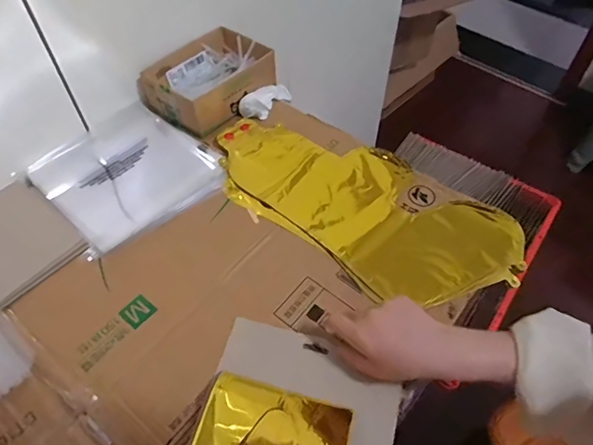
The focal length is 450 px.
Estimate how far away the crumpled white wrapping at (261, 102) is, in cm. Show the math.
Edge pixels: (242, 116), (284, 85)
Physical span: about 8.6 cm
Span in pixels = sqrt((284 - 242)^2 + (116 - 85)^2) = 52 px
Distance = focal length * physical span / span in pixels = 450 * 8.6 / 52 = 74.4 cm
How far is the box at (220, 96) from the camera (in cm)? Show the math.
Edge pixels: (159, 115), (262, 44)
Physical span: about 20.6 cm
Span in pixels = sqrt((262 - 159)^2 + (115 - 44)^2) = 125 px
Distance = focal length * physical span / span in pixels = 450 * 20.6 / 125 = 74.2 cm
